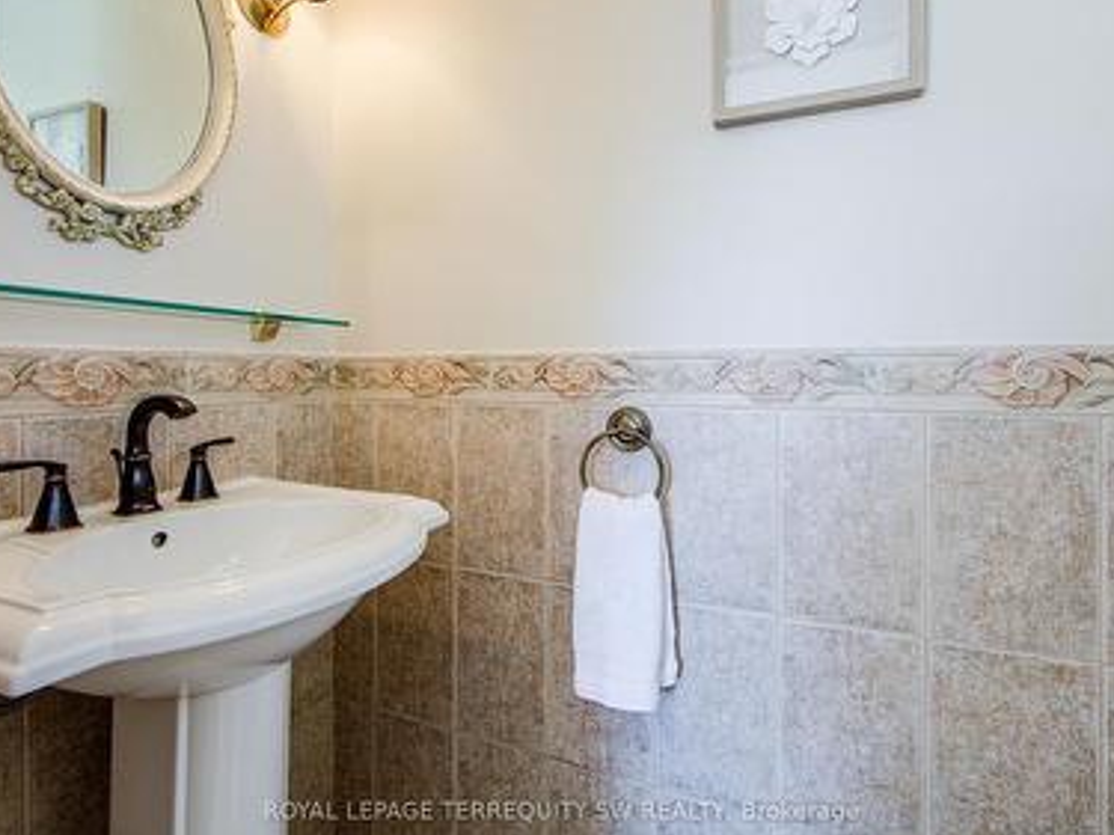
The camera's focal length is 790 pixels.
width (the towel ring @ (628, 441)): 12.7 cm
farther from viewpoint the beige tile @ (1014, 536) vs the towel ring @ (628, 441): the towel ring
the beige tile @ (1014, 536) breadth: 18.9 cm
